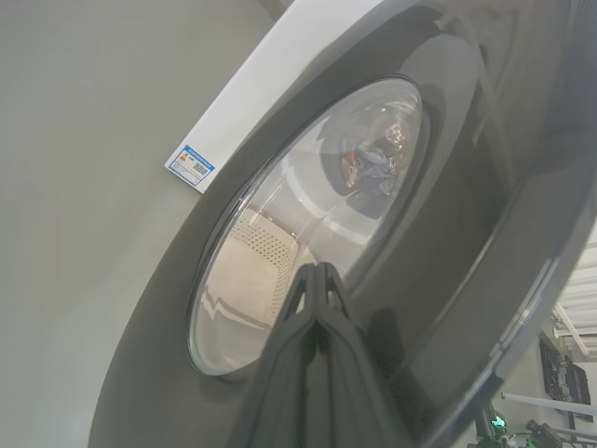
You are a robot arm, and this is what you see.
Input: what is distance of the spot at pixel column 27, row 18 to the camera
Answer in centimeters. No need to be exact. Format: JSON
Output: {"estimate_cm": 57}
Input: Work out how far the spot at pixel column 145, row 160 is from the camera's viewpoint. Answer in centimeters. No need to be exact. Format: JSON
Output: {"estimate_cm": 65}
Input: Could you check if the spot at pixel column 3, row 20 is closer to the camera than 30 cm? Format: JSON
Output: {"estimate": false}
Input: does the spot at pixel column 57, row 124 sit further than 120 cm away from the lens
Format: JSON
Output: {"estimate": false}
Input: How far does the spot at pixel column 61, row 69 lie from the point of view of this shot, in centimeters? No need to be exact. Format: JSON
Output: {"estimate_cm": 59}
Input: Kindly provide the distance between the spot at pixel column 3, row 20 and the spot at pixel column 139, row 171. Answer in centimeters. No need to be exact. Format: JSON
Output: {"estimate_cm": 36}
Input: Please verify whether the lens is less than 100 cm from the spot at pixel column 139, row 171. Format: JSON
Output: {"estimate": true}
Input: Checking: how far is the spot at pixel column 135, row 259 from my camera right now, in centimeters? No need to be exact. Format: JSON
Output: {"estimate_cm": 58}
